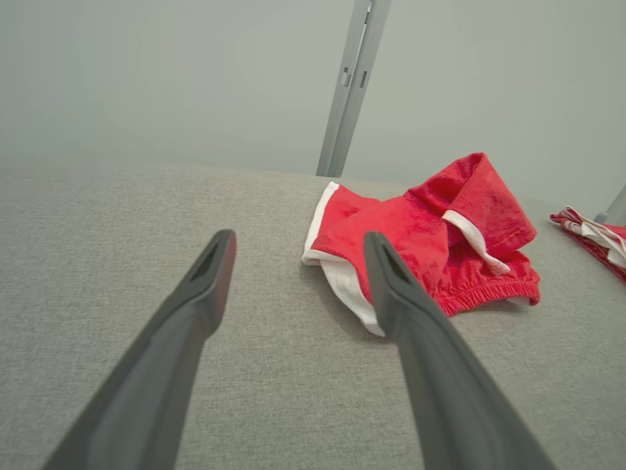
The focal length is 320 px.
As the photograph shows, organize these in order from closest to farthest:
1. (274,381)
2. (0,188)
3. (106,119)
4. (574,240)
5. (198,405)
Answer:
(198,405)
(274,381)
(0,188)
(574,240)
(106,119)

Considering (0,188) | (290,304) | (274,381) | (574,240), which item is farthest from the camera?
(574,240)

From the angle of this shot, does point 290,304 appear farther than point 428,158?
No

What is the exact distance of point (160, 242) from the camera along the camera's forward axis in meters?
0.273

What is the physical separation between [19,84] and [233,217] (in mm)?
612

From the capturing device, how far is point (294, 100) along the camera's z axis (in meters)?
0.704

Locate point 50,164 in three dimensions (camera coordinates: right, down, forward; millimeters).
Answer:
(-323, -87, 355)

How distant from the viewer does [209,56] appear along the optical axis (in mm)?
614

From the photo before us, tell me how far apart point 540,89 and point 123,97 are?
999 millimetres

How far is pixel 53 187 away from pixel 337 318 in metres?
0.325

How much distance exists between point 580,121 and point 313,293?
3.400ft

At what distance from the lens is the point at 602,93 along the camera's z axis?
86.4 centimetres

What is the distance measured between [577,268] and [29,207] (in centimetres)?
61.7

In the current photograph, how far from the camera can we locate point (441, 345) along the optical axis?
0.072 meters

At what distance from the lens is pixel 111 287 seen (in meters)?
0.223

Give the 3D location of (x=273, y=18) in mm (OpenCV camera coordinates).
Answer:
(-77, -429, 605)

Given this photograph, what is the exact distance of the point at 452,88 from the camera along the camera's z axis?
780 millimetres

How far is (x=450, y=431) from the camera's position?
0.060m

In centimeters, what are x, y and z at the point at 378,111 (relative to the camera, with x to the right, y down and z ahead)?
(15.9, -30.1, 77.8)

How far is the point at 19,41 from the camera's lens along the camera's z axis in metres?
0.515

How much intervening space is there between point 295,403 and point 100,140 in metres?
0.716

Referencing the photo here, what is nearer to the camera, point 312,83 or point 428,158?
point 312,83

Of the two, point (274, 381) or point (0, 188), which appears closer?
point (274, 381)
